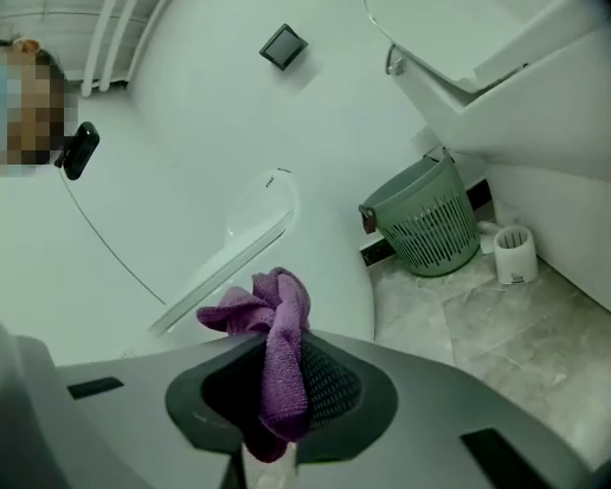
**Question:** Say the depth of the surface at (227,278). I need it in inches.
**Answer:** 10

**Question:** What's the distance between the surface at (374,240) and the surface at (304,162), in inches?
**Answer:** 20

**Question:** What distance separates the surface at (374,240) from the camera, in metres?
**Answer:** 0.86

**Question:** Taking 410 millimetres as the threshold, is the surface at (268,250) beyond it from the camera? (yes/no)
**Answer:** No.

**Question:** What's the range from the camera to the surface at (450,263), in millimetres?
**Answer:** 464

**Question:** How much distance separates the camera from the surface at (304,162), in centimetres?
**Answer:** 82

